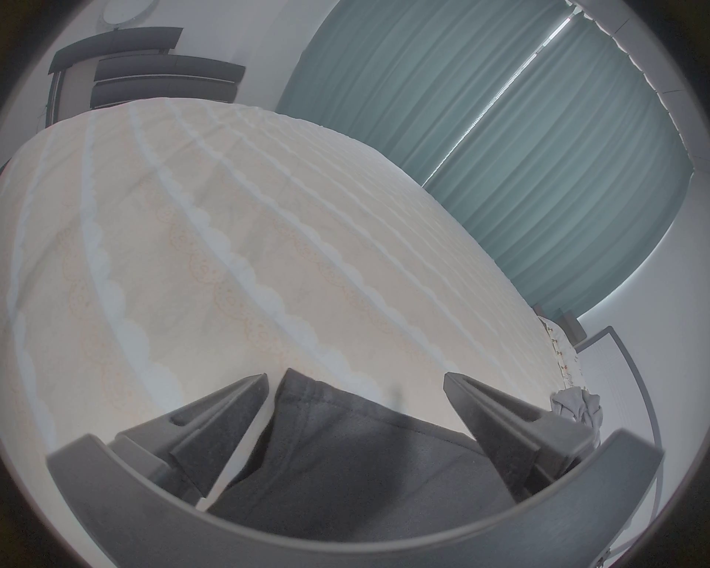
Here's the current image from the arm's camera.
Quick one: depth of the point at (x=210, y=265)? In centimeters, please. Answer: 10.5 cm from the camera.
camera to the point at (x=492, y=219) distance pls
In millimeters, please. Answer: 1134 mm from the camera.
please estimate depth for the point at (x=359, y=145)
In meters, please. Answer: 0.728 m.
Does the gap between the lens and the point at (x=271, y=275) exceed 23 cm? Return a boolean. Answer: false
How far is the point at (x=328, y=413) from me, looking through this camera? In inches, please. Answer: Approximately 3.5 in.
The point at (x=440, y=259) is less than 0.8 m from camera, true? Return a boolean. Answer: true
